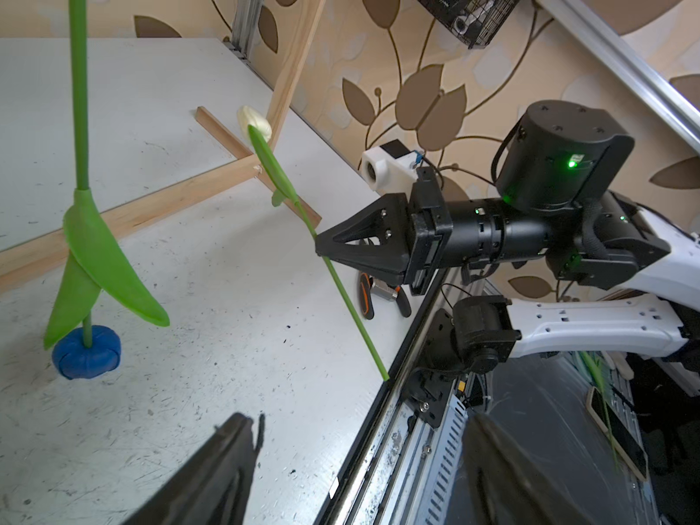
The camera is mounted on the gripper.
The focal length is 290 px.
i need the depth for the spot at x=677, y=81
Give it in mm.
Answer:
414 mm.
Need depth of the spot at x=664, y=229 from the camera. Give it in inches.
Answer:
9.4 in.
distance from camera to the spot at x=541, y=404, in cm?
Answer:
54.4 cm.
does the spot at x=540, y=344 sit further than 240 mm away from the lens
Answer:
Yep.
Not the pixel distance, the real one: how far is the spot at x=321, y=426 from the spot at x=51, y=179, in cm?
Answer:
42.2 cm.
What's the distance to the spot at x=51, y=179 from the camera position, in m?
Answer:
0.361 m.
